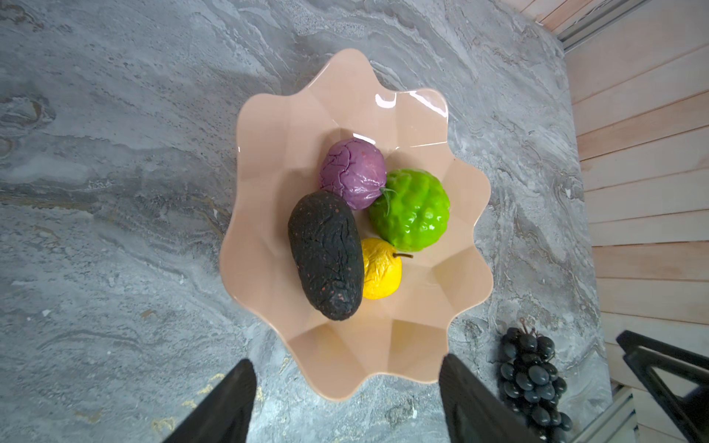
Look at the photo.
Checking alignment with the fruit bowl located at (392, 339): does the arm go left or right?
right
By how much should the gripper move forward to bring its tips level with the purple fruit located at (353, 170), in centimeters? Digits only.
13.5
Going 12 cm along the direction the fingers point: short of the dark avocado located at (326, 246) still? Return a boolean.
False
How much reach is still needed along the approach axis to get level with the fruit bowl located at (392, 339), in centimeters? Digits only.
9.5
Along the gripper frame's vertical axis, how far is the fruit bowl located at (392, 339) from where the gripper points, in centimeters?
down: 9.4
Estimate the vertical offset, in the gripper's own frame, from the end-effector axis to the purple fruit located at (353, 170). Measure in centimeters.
up: 3.8
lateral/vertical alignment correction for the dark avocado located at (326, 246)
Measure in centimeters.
left: 1.3 and up: 0.1
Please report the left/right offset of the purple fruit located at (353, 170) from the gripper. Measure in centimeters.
right: 0.7
